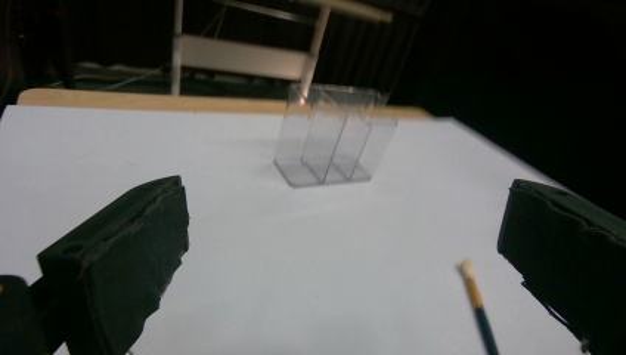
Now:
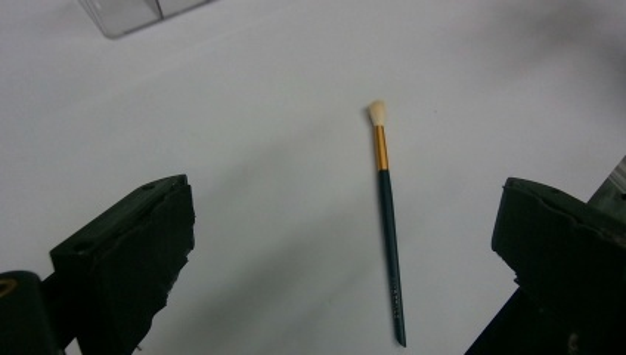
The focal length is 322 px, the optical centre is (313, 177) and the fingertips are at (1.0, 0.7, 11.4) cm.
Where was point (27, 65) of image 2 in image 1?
[242, 189]
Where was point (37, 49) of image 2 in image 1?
[249, 183]
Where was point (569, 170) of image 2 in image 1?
out of view
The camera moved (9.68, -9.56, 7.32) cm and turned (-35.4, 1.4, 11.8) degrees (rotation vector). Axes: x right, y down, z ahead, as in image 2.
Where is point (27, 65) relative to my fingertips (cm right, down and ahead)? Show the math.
Match in image 1: (242, 189)
Lens distortion: small
Corrected for the turn = (242, 189) rotated by (35.4, -1.4, -11.8) degrees = (201, -13)
Disparity in x = 201 - 27 = 174 px
Pixels from centre = 201 - 313 = -112 px
Depth = (focal length * move right - pixels from centre * move ahead) / disparity = (322 * 9.68 - (-112) * 7.32) / 174 = (3116.96 - (-819.84)) / 174 = 3936.8 / 174 = 22.6 cm
Right of the camera: about -20.3 cm
Down from the camera: about -7.9 cm
From the fingertips = (right, down, depth) - fingertips = (-20.3, -7.9, 22.6) - (1.0, 0.7, 11.4) = (-21.3, -8.6, 11.2) cm
Between the fingers? no
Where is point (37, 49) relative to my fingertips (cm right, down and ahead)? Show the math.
Match in image 1: (249, 183)
Lens distortion: small
Corrected for the turn = (249, 183) rotated by (35.4, -1.4, -11.8) degrees = (207, -23)
Disparity in x = 207 - 37 = 170 px
Pixels from centre = 207 - 313 = -106 px
Depth = (focal length * move right - pixels from centre * move ahead) / disparity = (322 * 9.68 - (-106) * 7.32) / 170 = (3116.96 - (-775.92)) / 170 = 3892.88 / 170 = 22.9 cm
Right of the camera: about -19.8 cm
Down from the camera: about -9.2 cm
From the fingertips = (right, down, depth) - fingertips = (-19.8, -9.2, 22.9) - (1.0, 0.7, 11.4) = (-20.8, -9.9, 11.5) cm
Between the fingers? no
